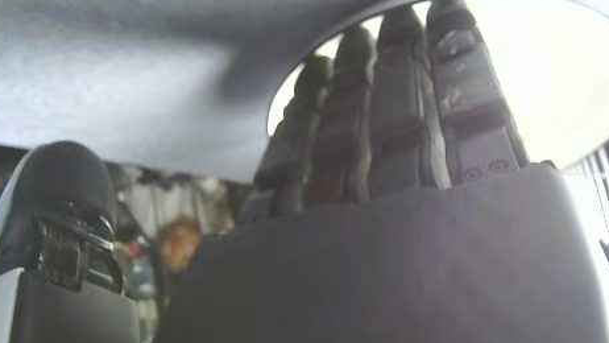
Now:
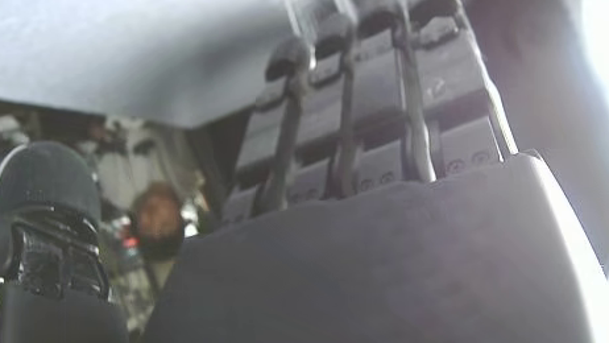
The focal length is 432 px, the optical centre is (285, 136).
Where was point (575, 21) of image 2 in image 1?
out of view
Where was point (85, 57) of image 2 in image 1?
[205, 137]
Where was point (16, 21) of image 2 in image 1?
[167, 111]
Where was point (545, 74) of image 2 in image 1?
out of view
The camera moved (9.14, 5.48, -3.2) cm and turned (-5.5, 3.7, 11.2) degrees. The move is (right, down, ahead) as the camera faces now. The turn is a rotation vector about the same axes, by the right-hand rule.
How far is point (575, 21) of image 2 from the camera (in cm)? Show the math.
Same point in image 1: out of view, so can't triangulate
Estimated depth ≈ 60.3 cm
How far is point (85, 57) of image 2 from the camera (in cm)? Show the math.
Same point in image 1: (205, 137)
Lens distortion: small
With the camera's turn undone = (205, 137) rotated by (5.5, -3.7, -11.2) degrees = (173, 114)
Disparity in x = 173 − 85 = 88 px
Pixels from centre = 173 − 285 = -112 px
Depth = (focal length × move right − pixels from centre × move ahead) / disparity = (432 × 9.14 − (-112) × (-3.2)) / 88 = (3948.48 − 358.4) / 88 = 3590.08 / 88 = 40.8 cm
